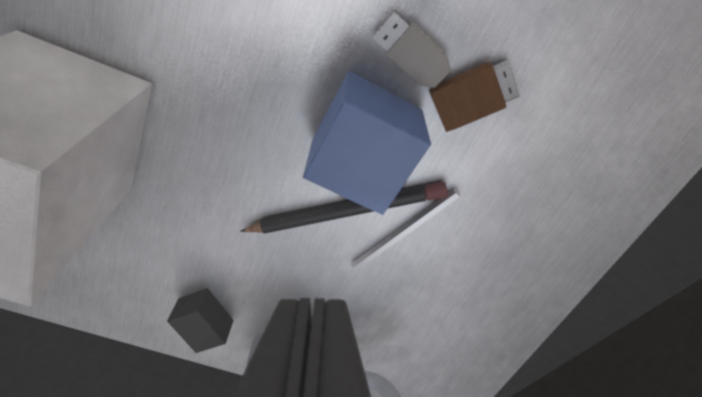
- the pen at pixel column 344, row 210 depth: 25.0 centimetres
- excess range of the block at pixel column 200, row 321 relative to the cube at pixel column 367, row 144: 8.6 centimetres
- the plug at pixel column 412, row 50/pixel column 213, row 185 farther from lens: pixel column 213, row 185
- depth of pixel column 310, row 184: 25.1 centimetres
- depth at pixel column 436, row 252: 27.2 centimetres
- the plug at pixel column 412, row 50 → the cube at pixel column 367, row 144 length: 4.8 centimetres
